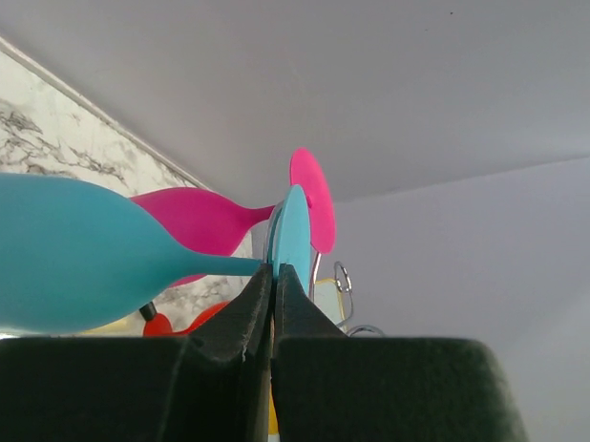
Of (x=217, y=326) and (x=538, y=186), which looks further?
(x=538, y=186)

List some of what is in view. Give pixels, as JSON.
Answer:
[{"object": "teal plastic wine glass", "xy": [72, 253]}]

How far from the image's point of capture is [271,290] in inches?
4.59

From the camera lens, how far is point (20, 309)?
12.2 centimetres

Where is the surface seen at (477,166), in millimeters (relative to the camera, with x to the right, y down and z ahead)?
(433, -129, 883)

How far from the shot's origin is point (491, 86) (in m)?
0.565

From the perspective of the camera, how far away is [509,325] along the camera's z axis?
2.826 feet

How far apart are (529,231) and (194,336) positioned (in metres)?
1.012

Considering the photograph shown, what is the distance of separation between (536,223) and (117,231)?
1.002 metres

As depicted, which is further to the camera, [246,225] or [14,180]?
[246,225]

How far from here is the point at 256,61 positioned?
0.486 meters

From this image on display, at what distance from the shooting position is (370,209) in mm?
1033

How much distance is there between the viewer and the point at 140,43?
44.6 centimetres

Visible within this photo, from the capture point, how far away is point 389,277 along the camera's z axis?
0.975m

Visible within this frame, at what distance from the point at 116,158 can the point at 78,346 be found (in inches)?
24.06

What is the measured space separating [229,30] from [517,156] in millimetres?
718

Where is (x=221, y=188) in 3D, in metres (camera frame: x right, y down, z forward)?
(-0.177, -0.077, 0.898)

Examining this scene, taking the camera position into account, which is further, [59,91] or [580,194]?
[580,194]
